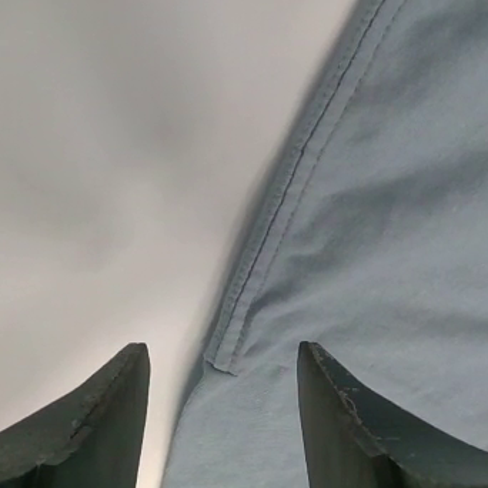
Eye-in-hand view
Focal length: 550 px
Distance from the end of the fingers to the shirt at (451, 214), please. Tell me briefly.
Approximately 10 cm.
